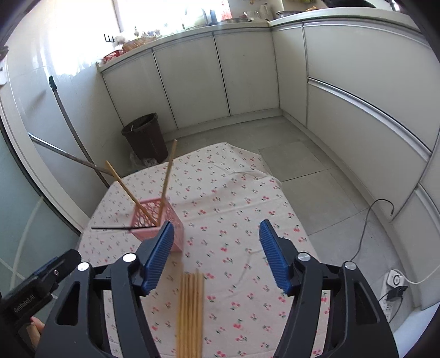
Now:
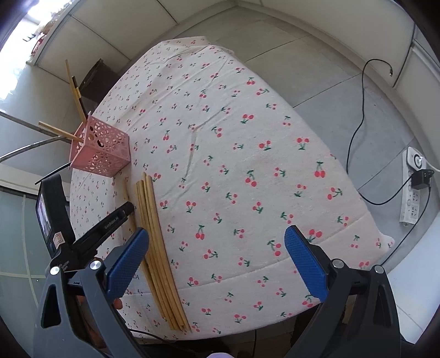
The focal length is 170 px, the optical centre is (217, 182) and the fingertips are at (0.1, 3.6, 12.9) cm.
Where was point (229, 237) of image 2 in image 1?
[259, 330]
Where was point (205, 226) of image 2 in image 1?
[243, 321]
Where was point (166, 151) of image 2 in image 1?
[222, 260]
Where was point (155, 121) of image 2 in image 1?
[215, 230]
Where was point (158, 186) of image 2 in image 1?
[209, 283]
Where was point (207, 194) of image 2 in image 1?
[250, 301]
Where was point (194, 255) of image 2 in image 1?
[227, 337]
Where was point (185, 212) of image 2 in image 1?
[229, 308]
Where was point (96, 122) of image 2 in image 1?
[169, 207]
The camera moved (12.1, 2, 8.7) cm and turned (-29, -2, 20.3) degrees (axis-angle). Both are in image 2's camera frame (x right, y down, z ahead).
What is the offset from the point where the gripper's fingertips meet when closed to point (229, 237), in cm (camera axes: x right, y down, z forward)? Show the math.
Same point in image 1: (259, 330)
Lens distortion: too large to triangulate
Depth by eye: about 18.1 cm
Right of the camera: about 1.4 cm
Down from the camera: about 6.1 cm
From the fingertips = (right, down, depth) - fingertips = (1.4, 6.1, 18.1) - (0.1, 3.6, 12.9) = (1.3, 2.5, 5.2) cm
Is that point where the fingertips would close? no
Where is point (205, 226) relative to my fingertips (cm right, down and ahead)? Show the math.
Same point in image 1: (243, 321)
Lens distortion: too large to triangulate
Depth by eye: about 19.6 cm
Right of the camera = (x - centre x) * depth / focal length = (205 - 217) * 19.6 / 170 = -1.4 cm
Down from the camera = (y - centre y) * depth / focal length = (226 - 182) * 19.6 / 170 = 5.1 cm
From the fingertips = (right, down, depth) - fingertips = (-1.4, 5.1, 19.6) - (0.1, 3.6, 12.9) = (-1.5, 1.5, 6.7) cm
Is that point where the fingertips would close? no
